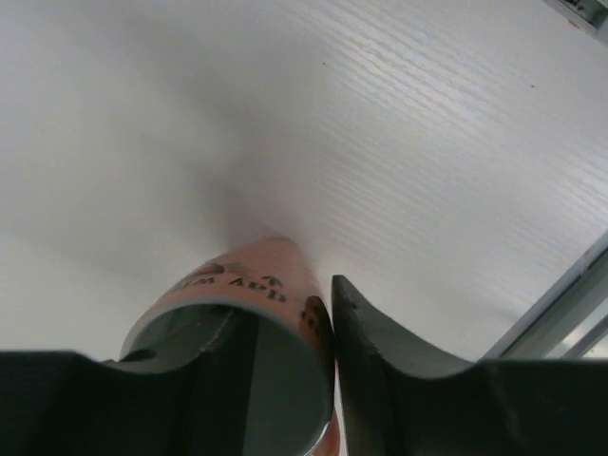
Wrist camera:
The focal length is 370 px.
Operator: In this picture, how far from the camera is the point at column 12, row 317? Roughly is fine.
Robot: ~216mm
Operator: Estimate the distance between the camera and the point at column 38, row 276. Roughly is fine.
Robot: ~204mm
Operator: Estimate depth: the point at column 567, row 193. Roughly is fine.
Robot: ~181mm
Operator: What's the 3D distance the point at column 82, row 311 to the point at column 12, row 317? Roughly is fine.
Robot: ~43mm
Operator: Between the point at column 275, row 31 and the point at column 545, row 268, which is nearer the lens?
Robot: The point at column 275, row 31
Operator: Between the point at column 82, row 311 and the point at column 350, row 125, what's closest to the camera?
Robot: The point at column 350, row 125
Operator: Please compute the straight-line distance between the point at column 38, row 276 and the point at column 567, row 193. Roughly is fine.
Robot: ~281mm
